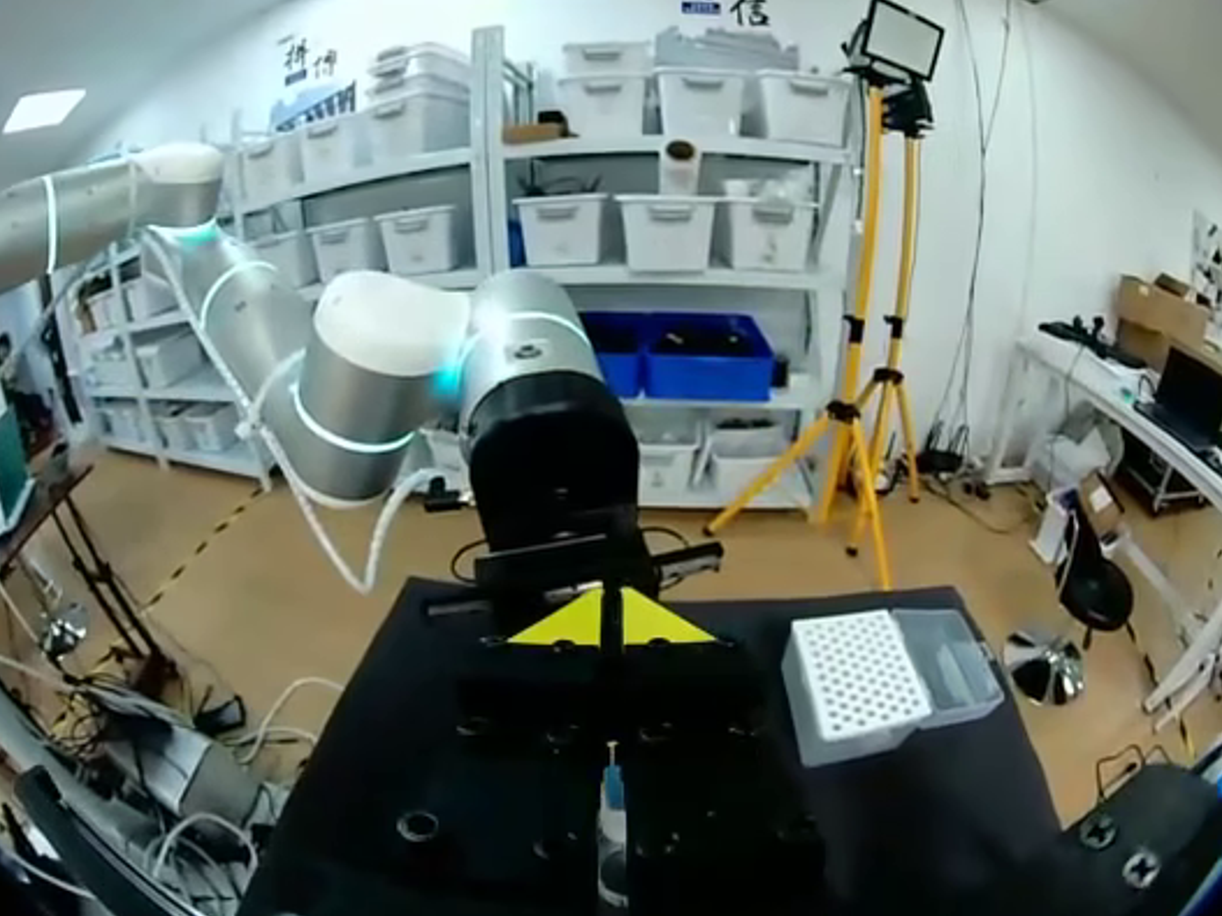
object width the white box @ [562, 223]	0.8 feet
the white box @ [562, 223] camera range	4.8 feet
